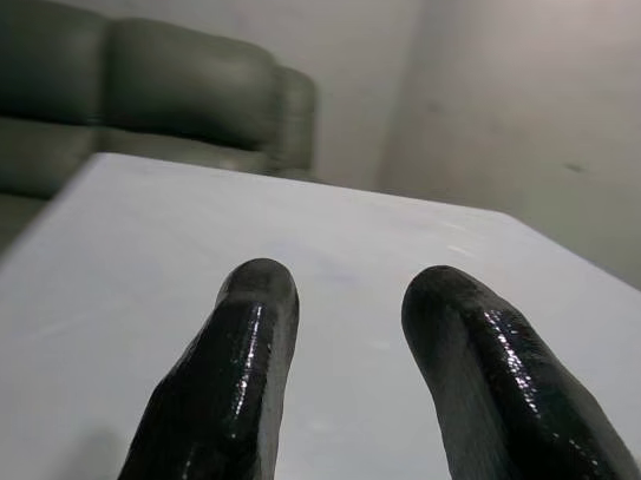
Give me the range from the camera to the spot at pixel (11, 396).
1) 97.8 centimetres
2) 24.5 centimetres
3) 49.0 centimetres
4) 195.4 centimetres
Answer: 2)
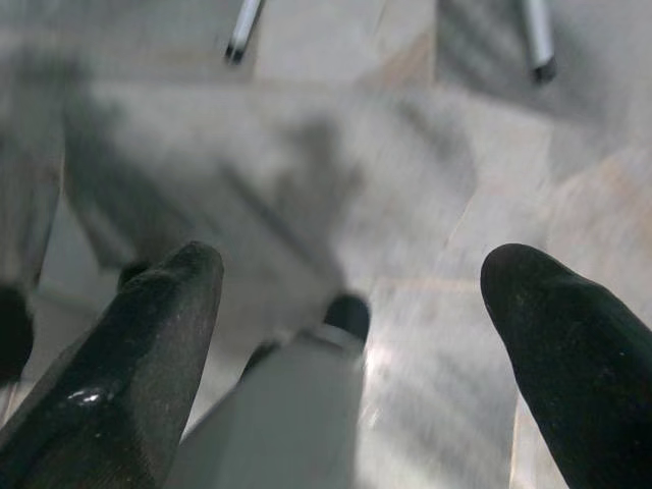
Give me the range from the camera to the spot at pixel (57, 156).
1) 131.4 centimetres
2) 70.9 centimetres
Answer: 2)
